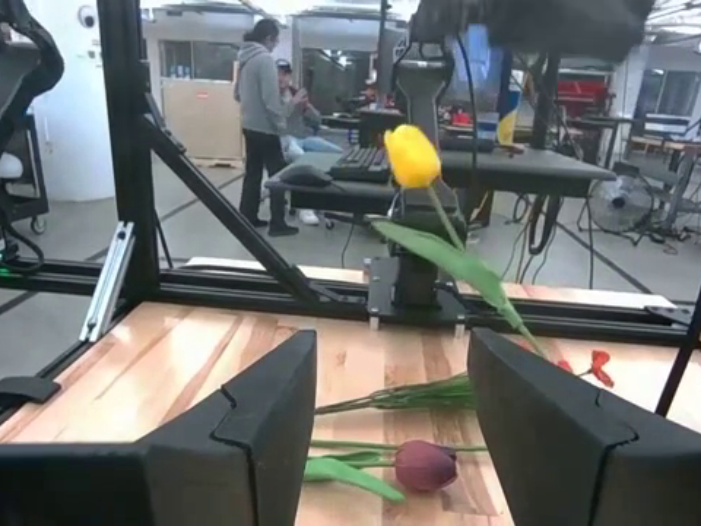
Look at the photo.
The dark tulip seen at (424, 462) less wide than 90 millimeters? -> yes
